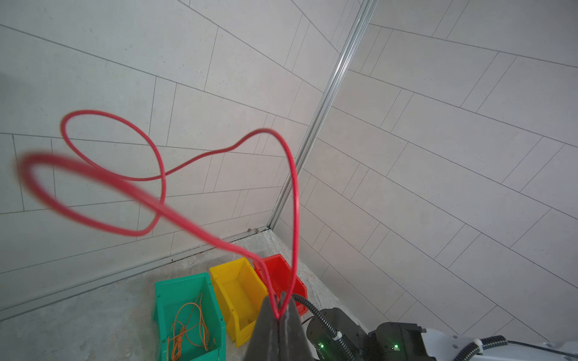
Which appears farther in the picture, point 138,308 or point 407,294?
point 407,294

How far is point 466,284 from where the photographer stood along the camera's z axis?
552 millimetres

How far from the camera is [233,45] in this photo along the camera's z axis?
42.7 cm

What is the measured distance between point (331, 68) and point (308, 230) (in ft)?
1.883

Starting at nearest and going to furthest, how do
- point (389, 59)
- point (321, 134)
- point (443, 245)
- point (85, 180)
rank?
point (85, 180), point (443, 245), point (389, 59), point (321, 134)

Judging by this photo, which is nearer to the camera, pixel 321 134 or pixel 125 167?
pixel 125 167

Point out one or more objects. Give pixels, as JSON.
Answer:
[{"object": "red cable", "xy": [295, 187]}]

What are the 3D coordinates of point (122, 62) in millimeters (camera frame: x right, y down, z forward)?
(-257, -193, 326)

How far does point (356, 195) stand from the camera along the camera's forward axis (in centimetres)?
71.4

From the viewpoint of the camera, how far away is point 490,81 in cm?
49.5

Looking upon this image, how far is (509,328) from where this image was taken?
508 mm

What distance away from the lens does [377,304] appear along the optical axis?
0.700 metres

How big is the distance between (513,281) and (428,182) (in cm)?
28.8

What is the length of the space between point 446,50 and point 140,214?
88.1 cm

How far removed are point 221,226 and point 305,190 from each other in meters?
0.357

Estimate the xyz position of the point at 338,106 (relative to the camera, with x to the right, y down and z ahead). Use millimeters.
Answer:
(206, -279, 727)

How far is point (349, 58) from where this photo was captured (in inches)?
26.72

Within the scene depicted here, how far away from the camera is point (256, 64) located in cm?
48.6
